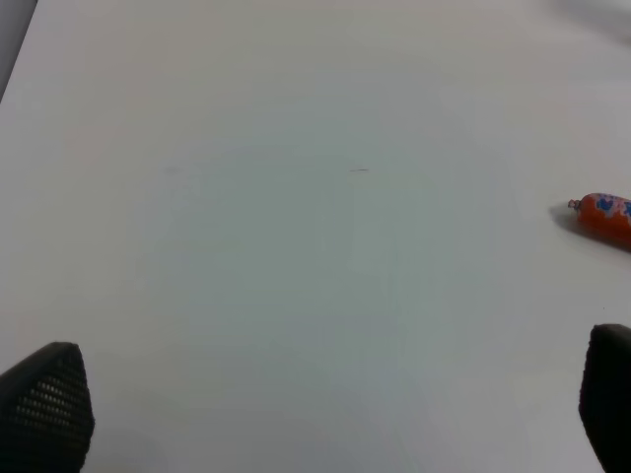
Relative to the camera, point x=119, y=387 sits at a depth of 36 centimeters.
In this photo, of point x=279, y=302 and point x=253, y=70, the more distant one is point x=253, y=70.
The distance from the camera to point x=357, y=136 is 47 centimeters.
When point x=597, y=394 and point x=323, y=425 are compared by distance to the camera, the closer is point x=597, y=394.
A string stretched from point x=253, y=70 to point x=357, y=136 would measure 11 centimeters.
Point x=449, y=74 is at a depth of 51 centimeters.
